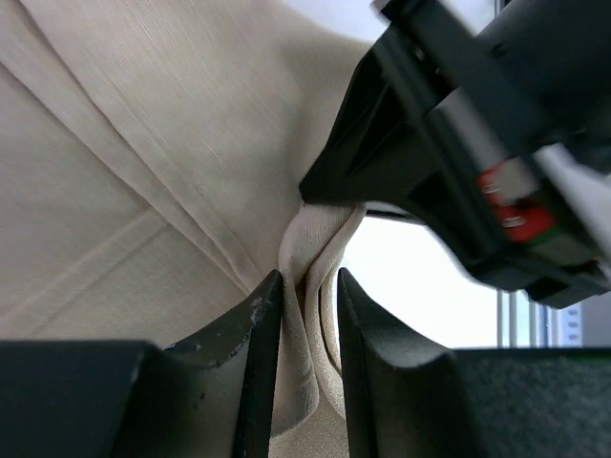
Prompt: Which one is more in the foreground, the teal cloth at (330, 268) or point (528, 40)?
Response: not in the image

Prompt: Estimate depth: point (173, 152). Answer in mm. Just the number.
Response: 161

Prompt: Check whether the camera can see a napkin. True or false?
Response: true

